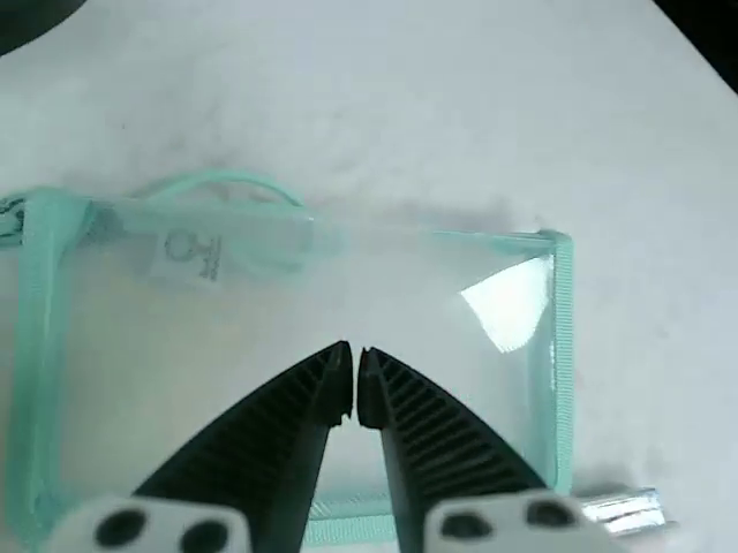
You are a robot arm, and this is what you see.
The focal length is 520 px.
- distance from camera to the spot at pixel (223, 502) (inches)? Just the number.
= 3.1
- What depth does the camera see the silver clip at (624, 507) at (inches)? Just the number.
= 9.2
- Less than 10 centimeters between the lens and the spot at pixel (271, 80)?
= no
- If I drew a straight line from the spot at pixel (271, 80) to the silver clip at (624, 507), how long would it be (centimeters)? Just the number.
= 25.8
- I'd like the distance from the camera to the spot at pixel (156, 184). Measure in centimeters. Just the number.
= 22.5
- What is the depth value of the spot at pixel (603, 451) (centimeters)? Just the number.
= 25.0
